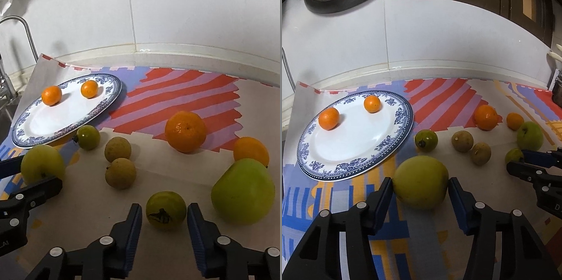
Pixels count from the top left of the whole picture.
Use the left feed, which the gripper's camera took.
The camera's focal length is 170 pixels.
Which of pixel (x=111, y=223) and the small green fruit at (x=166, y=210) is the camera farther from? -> pixel (x=111, y=223)
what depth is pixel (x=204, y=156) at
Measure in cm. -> 16.6
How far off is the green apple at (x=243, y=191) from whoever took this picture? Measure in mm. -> 89
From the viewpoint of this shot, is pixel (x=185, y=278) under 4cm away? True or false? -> False
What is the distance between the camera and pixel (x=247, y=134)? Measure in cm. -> 17.9
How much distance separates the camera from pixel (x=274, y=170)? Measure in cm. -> 13.7
